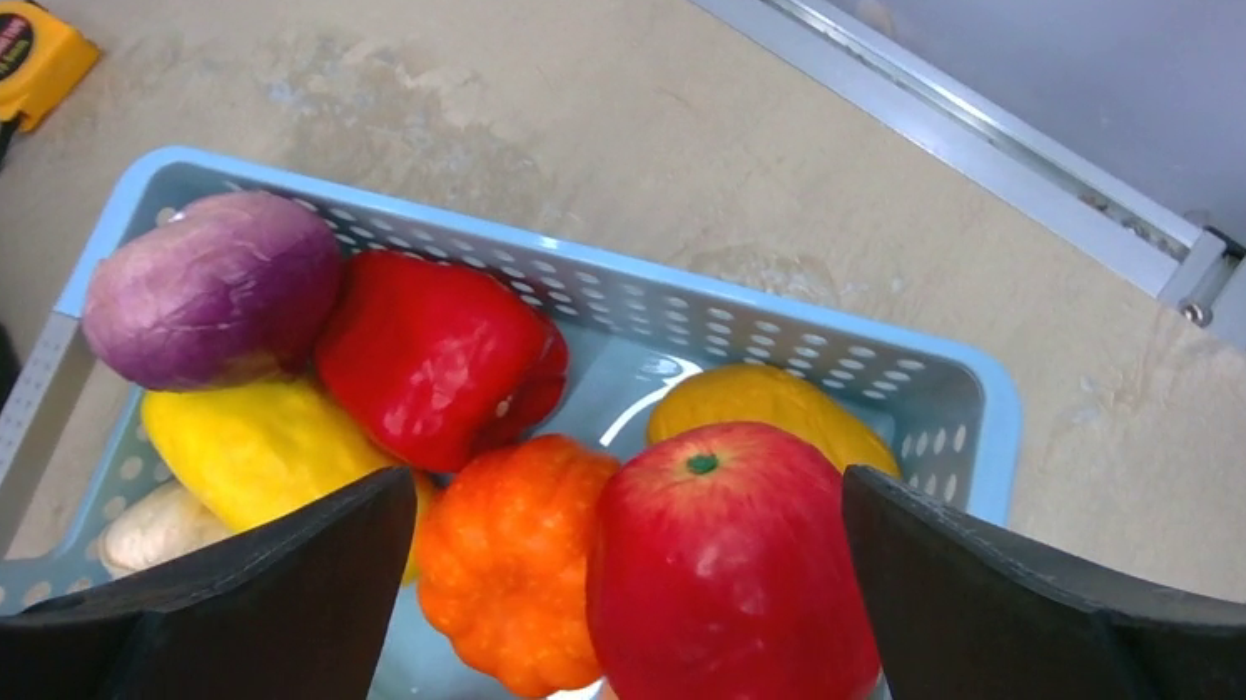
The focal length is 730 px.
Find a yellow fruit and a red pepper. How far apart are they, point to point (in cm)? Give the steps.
Yellow fruit: at (258, 450), depth ≈ 24.2 cm
Red pepper: at (431, 355), depth ≈ 23.6 cm
Difference across the image ≈ 6.9 cm
Depth difference = 24.2 − 23.6 = 0.6 cm
Straight-line distance = √(difference across the image² + depth difference²) = √(6.9² + 0.6²) = 6.9 cm
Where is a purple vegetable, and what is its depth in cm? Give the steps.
Location: (216, 288)
Edges: (198, 199), (230, 380)
Size in pixels = √((230 − 198)² + (380 − 199)²) = 184 px
True size ≈ 5.5 cm
Depth = focal length × true size / size in pixels = 730 × 5.5 / 184 = 21.8 cm
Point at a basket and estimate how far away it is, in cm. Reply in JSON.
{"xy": [582, 256], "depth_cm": 22.1}
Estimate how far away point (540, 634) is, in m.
0.22
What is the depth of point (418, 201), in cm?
32.6
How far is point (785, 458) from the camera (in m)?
0.17
